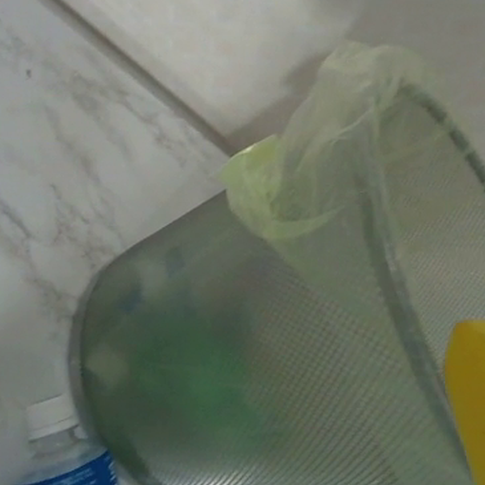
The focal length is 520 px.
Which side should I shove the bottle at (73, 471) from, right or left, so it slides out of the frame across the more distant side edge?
left

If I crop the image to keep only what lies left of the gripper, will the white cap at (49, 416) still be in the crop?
yes

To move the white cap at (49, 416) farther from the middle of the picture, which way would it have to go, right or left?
left

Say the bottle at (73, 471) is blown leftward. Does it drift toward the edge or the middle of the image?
the edge

